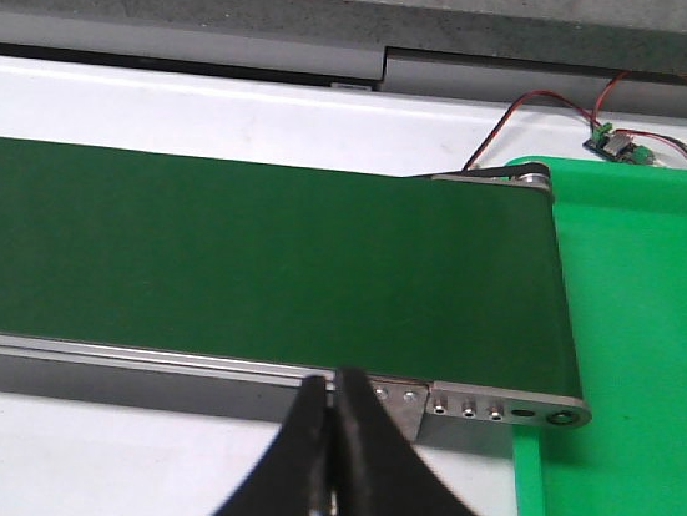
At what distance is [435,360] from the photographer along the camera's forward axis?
318 millimetres

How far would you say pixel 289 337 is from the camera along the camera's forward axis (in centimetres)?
32.3

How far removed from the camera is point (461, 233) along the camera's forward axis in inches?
14.72

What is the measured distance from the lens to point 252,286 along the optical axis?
34.2 cm

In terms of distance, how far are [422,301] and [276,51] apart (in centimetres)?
31.7

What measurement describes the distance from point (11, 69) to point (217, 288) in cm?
37.1

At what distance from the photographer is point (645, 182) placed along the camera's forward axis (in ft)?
1.537

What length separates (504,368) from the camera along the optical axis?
12.45 inches

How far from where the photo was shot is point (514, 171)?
413 mm

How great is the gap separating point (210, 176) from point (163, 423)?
15.4cm

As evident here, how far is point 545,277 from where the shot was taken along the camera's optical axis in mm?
355

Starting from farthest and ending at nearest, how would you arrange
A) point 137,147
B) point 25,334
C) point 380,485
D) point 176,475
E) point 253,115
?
point 253,115
point 137,147
point 176,475
point 25,334
point 380,485

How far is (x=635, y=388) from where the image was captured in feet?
1.266

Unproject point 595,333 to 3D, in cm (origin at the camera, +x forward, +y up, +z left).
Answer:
(41.0, -4.9, -16.5)

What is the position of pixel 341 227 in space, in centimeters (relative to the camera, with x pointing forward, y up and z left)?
(37.2, 1.9, 0.2)

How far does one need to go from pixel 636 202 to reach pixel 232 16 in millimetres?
355

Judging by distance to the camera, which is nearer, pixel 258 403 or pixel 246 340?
pixel 246 340

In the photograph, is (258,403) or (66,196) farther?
(66,196)

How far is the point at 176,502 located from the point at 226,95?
0.354 meters

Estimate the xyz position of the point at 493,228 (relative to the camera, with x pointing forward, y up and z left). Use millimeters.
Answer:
(377, 18, -91)

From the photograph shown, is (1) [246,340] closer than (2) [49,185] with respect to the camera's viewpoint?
Yes

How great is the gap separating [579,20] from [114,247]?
1.267ft

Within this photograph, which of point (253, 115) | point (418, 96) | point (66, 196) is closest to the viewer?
point (66, 196)
